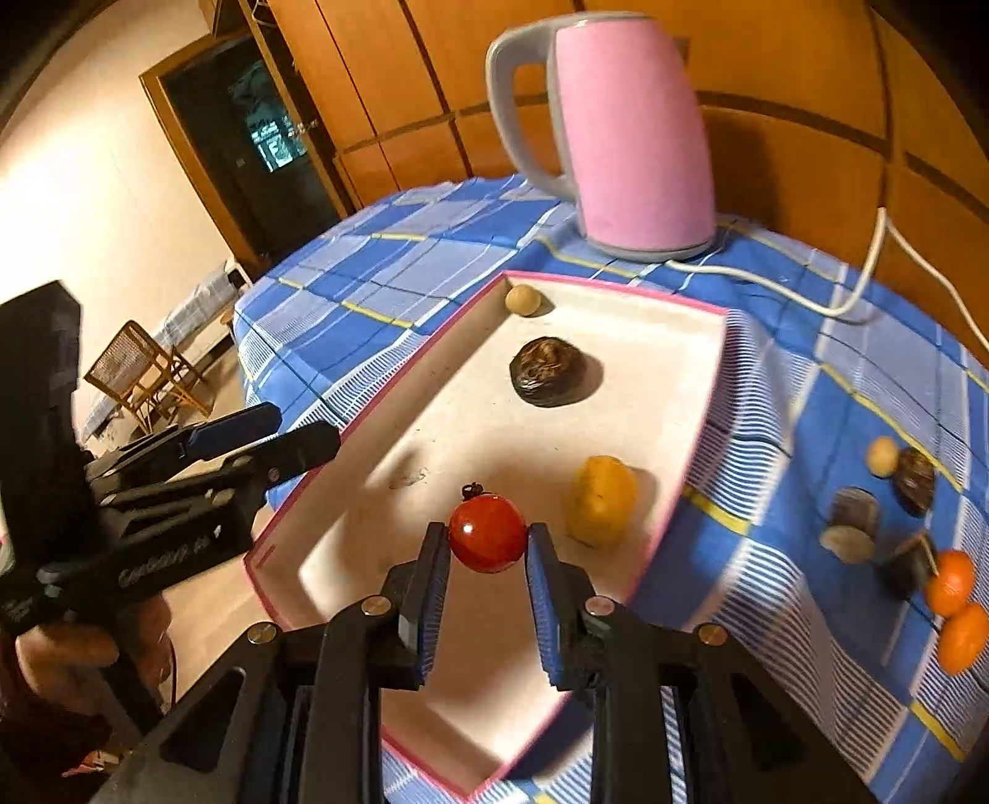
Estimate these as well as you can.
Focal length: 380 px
For the small red tomato seen at [487, 532] to get to the pink-rimmed tray seen at [659, 412], it must be dragged across the image to the right.
toward the small red tomato seen at [487, 532], the camera-relative depth direction for the small tan ball: closer
In this shot, the vertical image direction of the pink kettle with respect to the yellow fruit seen at [601, 500] is up.
